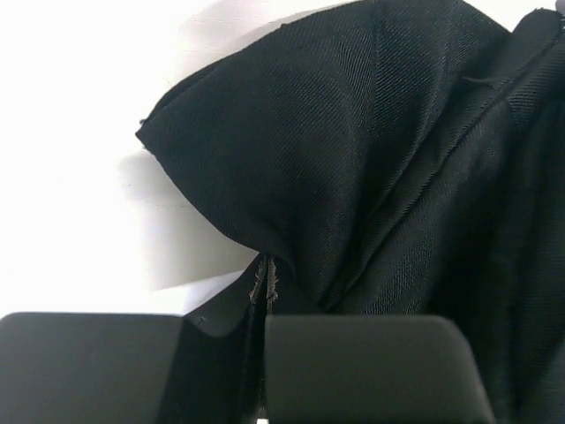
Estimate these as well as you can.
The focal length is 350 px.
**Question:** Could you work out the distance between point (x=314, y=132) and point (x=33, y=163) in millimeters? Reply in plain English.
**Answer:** Best guess: 90 mm.

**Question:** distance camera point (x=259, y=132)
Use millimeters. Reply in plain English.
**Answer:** I'd say 127 mm.

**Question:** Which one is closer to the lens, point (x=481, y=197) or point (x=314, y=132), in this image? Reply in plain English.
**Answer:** The nearer one is point (x=314, y=132).

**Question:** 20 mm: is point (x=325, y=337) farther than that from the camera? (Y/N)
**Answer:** Y

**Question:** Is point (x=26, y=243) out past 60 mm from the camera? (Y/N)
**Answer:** Y

